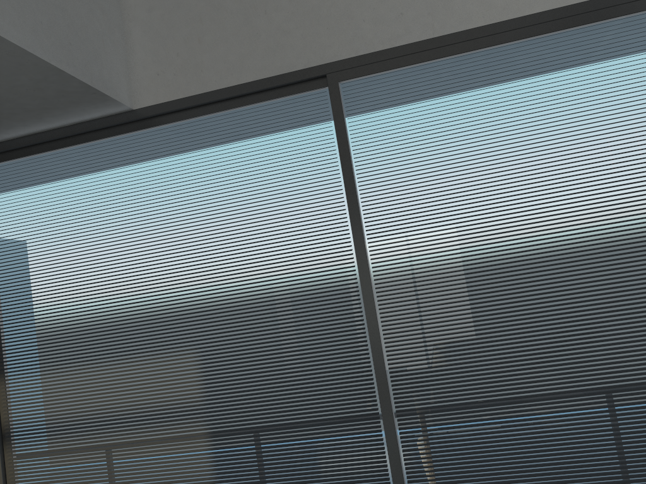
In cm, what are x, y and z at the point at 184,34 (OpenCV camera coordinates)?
(-68, -101, 273)

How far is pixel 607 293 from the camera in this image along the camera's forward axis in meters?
2.26

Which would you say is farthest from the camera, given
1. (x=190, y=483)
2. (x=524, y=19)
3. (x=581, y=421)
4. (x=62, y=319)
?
(x=62, y=319)

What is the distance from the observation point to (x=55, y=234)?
2806mm

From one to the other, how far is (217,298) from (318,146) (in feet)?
2.80

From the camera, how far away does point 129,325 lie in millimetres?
2720

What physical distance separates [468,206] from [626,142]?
0.68m

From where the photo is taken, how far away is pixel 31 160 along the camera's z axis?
2.90 m

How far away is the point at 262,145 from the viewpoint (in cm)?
264

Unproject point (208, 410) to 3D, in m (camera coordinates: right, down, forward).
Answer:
(-0.53, 0.79, 2.61)

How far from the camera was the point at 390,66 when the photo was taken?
2.51 m

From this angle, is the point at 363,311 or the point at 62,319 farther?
the point at 62,319

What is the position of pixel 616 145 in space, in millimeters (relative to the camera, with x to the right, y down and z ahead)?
(1205, -395, 2296)

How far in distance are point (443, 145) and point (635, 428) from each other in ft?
4.52

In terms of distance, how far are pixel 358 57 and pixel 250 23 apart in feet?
1.84

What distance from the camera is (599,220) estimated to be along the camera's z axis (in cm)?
229

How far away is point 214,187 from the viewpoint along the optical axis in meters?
2.68

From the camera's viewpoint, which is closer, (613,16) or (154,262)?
(613,16)

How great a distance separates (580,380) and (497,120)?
1.13 meters

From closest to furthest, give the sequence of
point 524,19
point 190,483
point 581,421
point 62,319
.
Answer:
point 581,421 → point 524,19 → point 190,483 → point 62,319

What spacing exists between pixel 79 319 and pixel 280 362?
41.2 inches

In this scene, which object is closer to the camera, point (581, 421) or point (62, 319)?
point (581, 421)

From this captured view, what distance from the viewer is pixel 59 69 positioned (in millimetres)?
2229
